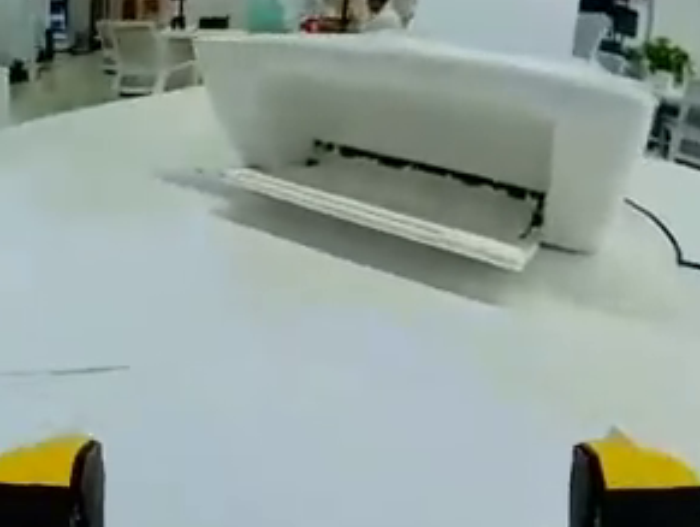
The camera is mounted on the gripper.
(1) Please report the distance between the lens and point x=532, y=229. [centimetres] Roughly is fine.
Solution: 42 cm
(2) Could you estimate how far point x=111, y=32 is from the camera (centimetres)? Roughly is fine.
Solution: 314 cm
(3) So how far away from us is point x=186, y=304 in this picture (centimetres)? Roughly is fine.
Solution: 30 cm
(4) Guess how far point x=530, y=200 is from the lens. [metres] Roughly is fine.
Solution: 0.44 m
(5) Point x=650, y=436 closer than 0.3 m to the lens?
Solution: Yes
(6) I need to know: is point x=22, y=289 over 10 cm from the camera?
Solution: Yes
